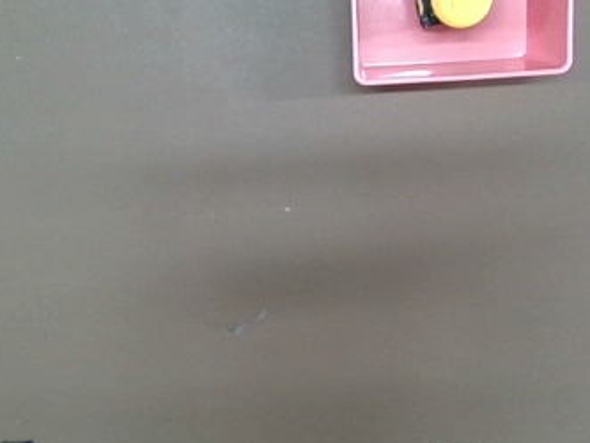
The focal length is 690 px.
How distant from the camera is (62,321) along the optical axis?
576 mm

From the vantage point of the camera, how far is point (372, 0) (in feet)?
1.668

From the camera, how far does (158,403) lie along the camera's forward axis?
1.952ft

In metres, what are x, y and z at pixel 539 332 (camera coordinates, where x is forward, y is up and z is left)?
(0.575, -0.093, -0.205)

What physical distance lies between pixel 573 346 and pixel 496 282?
0.292 ft

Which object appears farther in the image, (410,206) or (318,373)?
(318,373)

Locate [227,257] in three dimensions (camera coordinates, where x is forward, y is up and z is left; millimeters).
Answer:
(561, -30, 55)

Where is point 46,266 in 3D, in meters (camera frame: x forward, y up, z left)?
(0.564, -0.037, 0.205)

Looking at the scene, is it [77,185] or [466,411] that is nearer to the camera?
[77,185]

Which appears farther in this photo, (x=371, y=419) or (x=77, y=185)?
(x=371, y=419)

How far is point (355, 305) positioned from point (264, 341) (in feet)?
0.268

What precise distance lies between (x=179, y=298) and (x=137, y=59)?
196 mm

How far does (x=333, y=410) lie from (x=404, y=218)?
17.9 cm

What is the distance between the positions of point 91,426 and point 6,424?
76mm

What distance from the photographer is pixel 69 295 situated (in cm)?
57.0

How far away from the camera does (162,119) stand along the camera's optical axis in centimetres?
53.3

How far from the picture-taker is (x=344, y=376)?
0.587 m

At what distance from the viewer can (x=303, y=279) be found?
565 millimetres

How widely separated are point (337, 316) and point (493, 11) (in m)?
0.269

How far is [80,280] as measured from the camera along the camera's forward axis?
56.7cm

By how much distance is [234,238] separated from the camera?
0.557 metres
